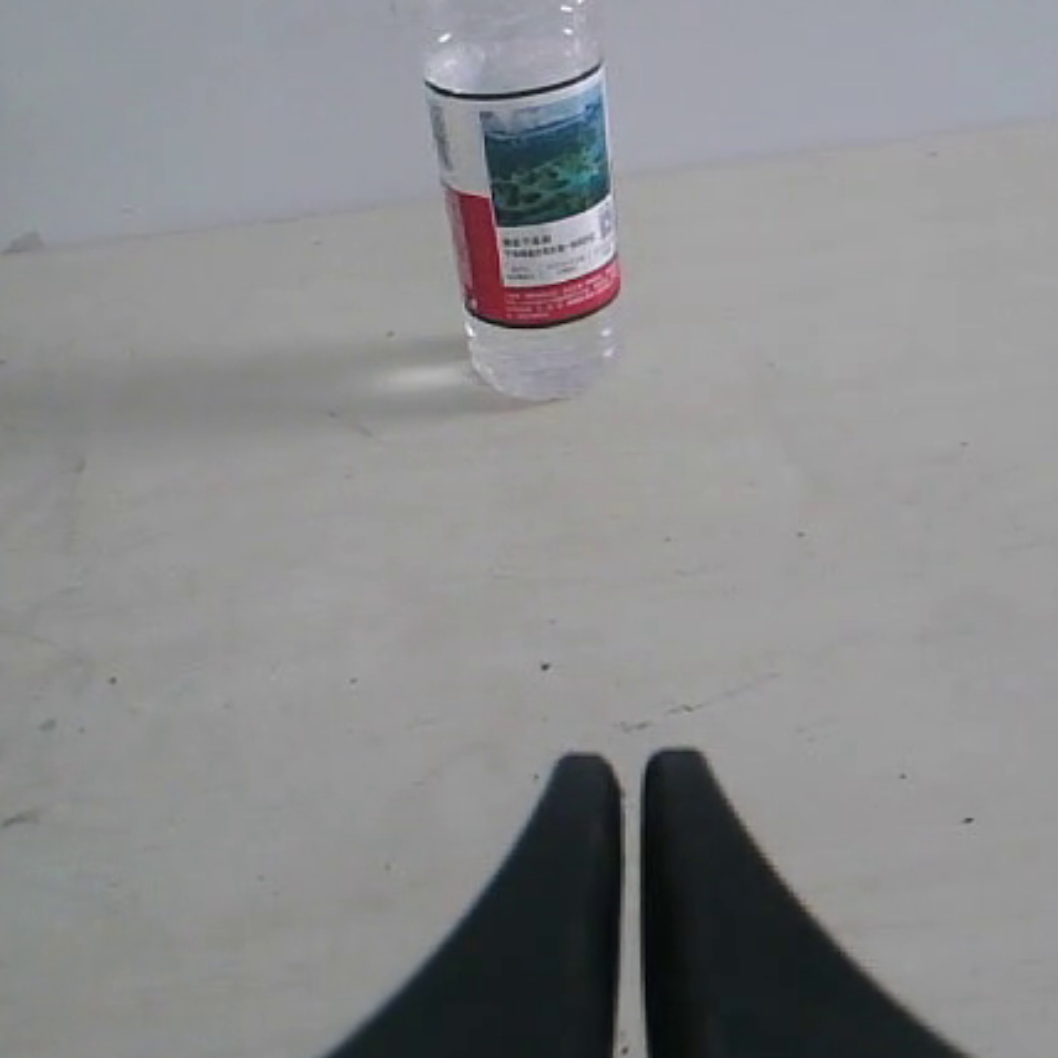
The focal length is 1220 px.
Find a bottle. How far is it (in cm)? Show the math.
Pixel: (517, 85)
Endpoints: (444, 187), (609, 175)
Span in the image = √((609 - 444)² + (187 - 175)²) = 165 px
Real span ≈ 6.0 cm
Depth = focal length × real span / span in the image = 1220 × 6.0 / 165 = 44.4 cm
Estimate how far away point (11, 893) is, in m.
0.32
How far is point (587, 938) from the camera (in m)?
0.08
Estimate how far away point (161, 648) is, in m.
0.39
